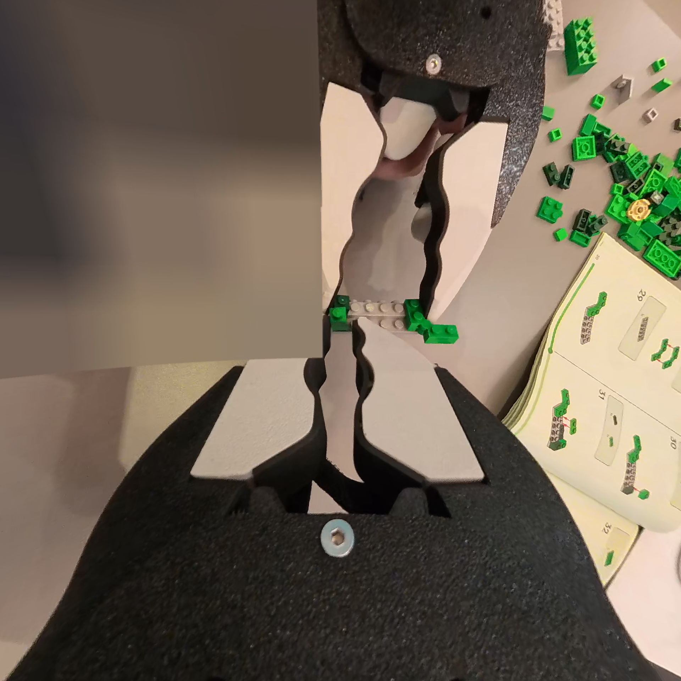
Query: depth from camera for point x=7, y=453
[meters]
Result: around 0.20 meters
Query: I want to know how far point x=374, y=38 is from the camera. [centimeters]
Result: around 10 centimeters
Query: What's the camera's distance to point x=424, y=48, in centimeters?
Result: around 10 centimeters
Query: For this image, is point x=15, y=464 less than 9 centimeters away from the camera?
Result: no
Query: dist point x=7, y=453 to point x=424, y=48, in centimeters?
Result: around 33 centimeters
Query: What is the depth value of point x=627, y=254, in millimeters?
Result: around 238 millimeters
